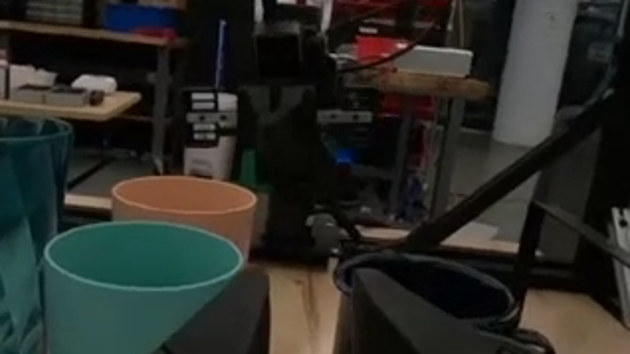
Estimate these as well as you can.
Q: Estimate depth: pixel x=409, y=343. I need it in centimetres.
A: 7.8 cm
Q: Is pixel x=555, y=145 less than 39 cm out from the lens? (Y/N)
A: N
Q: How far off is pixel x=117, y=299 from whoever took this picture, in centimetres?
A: 21.5 cm
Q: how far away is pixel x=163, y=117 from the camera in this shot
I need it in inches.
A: 141.1 in
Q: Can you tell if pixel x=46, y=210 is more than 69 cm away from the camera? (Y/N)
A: N
